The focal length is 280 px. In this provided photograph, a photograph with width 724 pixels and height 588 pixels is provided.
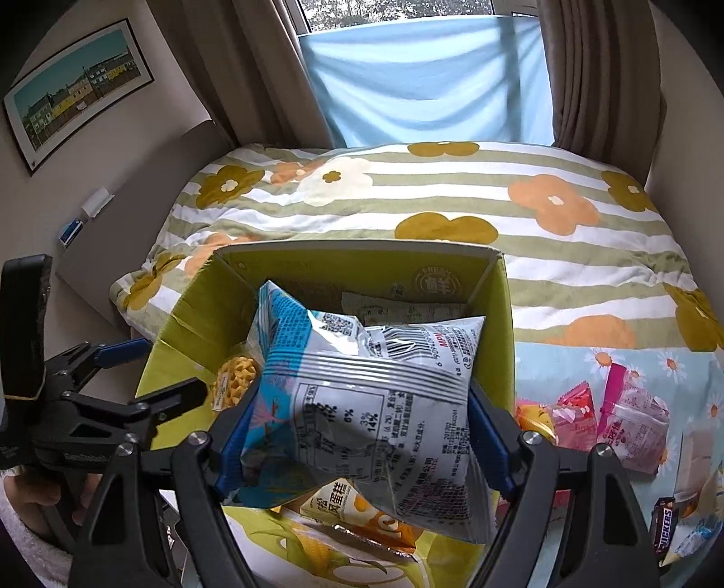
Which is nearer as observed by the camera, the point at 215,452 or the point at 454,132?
the point at 215,452

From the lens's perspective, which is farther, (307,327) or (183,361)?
(183,361)

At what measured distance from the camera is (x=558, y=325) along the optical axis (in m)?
0.366

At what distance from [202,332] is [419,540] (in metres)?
0.265

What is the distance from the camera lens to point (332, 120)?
1014mm

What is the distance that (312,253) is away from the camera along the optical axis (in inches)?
8.43

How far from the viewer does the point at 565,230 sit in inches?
19.00

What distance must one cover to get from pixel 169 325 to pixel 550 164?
0.942 m

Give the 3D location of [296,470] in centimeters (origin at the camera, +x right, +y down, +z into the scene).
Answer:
(-2.3, 5.7, 8.3)

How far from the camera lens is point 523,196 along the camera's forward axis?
0.565 metres

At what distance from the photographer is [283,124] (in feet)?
3.286

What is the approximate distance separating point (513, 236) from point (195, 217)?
93.8 centimetres

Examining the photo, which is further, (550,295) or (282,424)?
(550,295)

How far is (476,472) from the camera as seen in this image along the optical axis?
81 millimetres

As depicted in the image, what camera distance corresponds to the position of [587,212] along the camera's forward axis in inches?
19.31

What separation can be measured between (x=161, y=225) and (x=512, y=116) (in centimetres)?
142.2

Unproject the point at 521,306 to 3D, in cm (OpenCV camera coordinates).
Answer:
(27.4, -0.3, 42.4)

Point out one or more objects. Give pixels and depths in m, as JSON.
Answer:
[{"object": "orange packet", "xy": [358, 511], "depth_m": 0.146}, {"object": "blue-and-white snack bag", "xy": [362, 406], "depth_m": 0.076}, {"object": "light blue daisy cloth", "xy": [566, 362], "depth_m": 0.213}, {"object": "flowered striped quilt", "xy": [452, 203], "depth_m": 0.609}]
